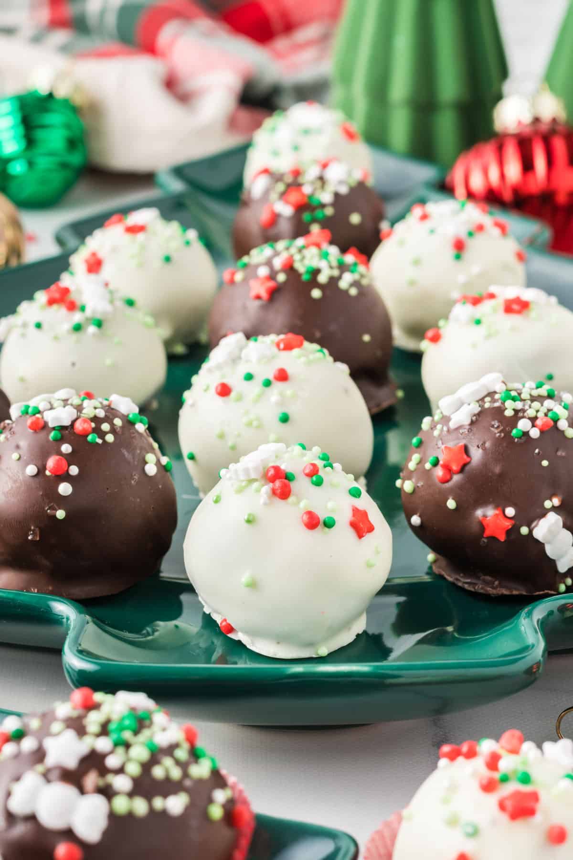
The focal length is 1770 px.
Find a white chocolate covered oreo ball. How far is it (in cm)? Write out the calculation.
Pixel: (289, 553)
Endpoints: (265, 445), (313, 656)
Apparent size = sqrt((313 - 265)^2 + (656 - 445)^2) = 216 px
Real size: about 3.8 cm
Distance from the camera = focal length * real size / apparent size = 1770 * 3.8 / 216 = 31.1 cm
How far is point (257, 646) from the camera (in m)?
0.313
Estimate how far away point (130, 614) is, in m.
0.327
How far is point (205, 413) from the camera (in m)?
0.354
